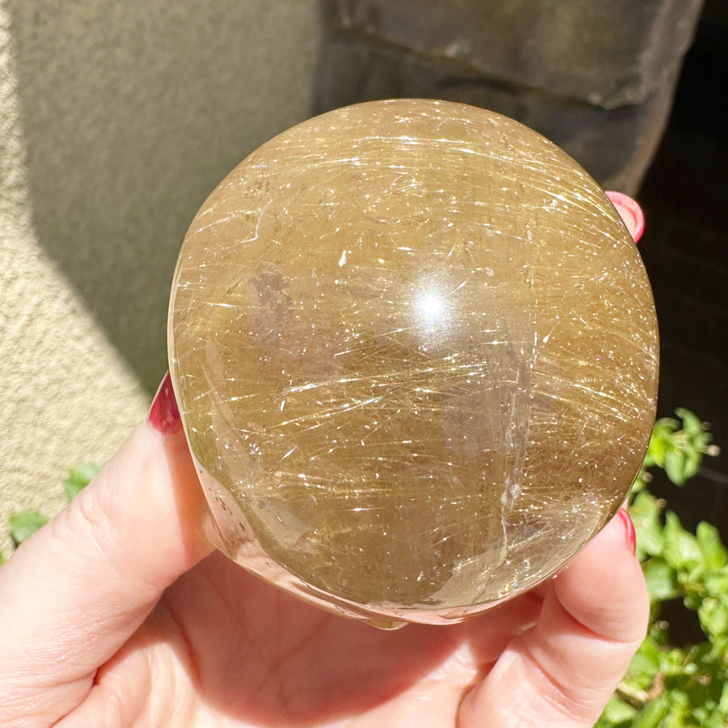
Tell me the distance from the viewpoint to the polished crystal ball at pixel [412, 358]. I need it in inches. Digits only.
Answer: 6.2
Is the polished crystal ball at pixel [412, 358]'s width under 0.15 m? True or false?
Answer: true
